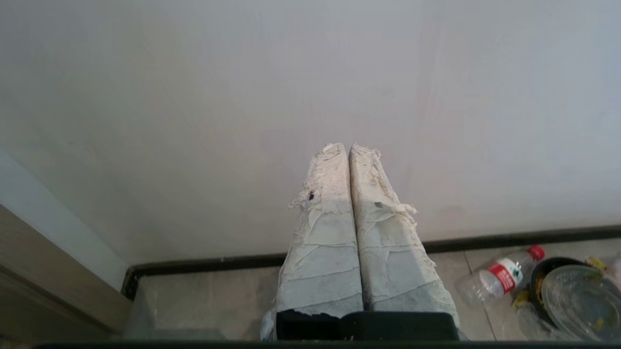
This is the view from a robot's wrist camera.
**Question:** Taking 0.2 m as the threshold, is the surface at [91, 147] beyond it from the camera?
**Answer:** Yes

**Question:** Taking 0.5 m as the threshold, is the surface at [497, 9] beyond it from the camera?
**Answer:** No

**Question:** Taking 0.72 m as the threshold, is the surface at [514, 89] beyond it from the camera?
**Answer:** No

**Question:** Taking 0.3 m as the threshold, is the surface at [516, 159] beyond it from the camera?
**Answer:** Yes

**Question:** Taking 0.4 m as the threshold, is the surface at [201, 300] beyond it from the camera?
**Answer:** Yes

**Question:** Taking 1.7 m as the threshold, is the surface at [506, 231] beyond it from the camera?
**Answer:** No

